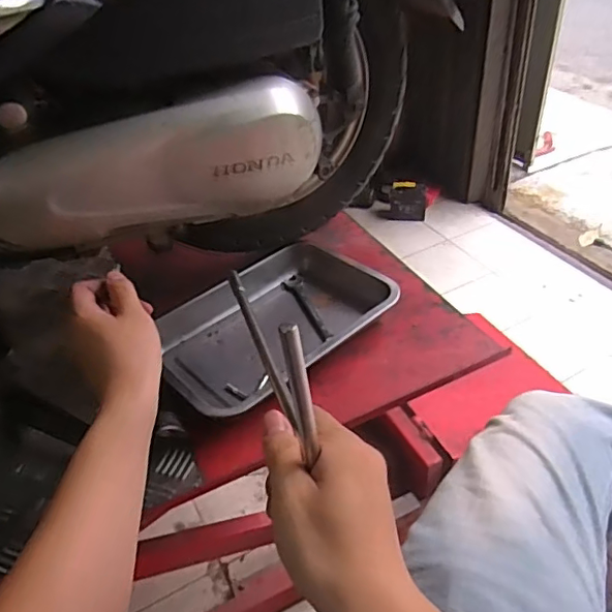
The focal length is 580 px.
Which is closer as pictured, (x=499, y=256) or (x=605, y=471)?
(x=605, y=471)

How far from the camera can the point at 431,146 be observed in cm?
205.2

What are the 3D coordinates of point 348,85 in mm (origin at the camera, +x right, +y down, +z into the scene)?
(50, -256, 669)

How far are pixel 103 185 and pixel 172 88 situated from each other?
0.125m

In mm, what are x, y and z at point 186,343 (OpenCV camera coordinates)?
(-160, 51, 774)

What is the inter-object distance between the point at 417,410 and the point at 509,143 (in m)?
1.159

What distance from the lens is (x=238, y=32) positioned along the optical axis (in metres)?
0.564

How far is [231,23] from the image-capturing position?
0.554 metres

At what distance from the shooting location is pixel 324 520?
0.304 metres

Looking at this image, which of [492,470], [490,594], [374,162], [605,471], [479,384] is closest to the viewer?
[490,594]

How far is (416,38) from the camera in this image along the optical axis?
1846mm

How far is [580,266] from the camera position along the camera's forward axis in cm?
169.4

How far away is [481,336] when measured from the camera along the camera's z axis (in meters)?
0.734

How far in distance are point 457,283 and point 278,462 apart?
1.474 metres

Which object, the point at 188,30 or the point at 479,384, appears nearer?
the point at 188,30

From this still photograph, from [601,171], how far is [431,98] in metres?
0.840

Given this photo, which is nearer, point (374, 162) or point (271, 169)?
point (271, 169)

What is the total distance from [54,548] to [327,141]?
520mm

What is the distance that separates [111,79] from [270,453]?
0.383 metres

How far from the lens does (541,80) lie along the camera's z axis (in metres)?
1.976

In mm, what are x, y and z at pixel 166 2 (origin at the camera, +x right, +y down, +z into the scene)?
(-123, -269, 511)

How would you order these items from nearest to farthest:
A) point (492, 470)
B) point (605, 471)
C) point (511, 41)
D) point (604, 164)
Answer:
1. point (492, 470)
2. point (605, 471)
3. point (511, 41)
4. point (604, 164)

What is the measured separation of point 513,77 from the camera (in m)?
1.756
